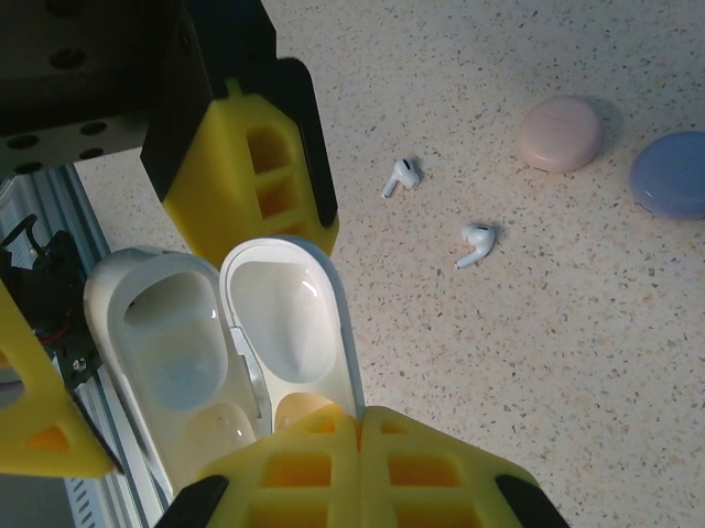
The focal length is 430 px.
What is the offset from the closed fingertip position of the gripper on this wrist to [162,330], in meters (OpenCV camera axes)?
(-0.047, -0.020, 0.008)

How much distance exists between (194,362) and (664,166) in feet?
0.841

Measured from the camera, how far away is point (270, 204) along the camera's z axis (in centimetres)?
9.9

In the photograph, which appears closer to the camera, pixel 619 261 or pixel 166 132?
pixel 166 132

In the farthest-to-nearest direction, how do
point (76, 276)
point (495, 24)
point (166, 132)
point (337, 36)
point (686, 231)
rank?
point (76, 276), point (337, 36), point (495, 24), point (686, 231), point (166, 132)

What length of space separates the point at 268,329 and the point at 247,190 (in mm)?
30

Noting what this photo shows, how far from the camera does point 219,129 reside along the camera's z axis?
0.089 meters

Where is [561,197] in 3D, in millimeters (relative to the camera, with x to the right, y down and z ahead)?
(132, -45, 273)

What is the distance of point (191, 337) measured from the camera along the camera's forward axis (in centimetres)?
10.6

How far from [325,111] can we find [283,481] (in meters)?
0.358

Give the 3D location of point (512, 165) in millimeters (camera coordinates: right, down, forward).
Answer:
(108, -70, 292)

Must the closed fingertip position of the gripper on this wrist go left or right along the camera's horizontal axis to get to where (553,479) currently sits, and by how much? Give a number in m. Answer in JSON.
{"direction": "right", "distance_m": 0.111}

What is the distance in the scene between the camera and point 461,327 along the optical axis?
0.935 ft

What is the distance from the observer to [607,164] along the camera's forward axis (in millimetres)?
264

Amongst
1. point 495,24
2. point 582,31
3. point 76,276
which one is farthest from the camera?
point 76,276

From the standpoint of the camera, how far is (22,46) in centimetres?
8.8

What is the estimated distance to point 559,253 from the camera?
266 mm

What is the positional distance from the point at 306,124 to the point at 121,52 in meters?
0.046

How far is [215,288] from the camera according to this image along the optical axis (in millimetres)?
104

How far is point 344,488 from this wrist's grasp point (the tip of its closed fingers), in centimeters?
3.4

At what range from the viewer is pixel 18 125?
100mm

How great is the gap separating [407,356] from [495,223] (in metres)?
0.108

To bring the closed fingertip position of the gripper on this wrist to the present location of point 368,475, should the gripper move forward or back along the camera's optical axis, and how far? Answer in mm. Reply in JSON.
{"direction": "back", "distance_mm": 30}

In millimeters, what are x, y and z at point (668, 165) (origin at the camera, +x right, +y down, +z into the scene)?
(171, -56, 232)

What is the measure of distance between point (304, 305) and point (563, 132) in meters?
0.241

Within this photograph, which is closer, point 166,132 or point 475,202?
point 166,132

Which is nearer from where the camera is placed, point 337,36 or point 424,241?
point 424,241
